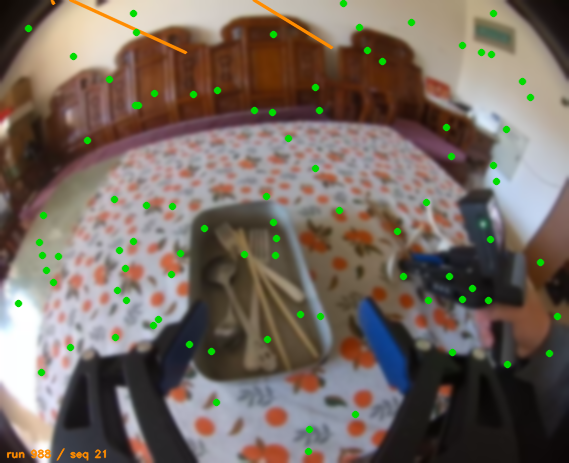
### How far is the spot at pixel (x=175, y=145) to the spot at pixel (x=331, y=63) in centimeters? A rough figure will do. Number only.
116

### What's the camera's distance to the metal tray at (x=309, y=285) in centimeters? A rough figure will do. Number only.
21

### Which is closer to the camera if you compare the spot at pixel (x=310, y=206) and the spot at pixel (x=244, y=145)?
spot at pixel (x=310, y=206)

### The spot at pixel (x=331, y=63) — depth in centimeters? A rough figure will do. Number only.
102

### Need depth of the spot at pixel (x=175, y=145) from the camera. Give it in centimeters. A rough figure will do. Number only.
55

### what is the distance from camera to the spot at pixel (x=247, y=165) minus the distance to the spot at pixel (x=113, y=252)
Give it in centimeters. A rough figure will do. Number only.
16

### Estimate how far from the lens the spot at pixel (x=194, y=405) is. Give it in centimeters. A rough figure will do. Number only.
16

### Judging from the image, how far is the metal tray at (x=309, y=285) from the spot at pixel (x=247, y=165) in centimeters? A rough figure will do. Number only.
33

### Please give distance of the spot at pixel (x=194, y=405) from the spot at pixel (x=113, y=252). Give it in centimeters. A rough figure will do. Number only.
28

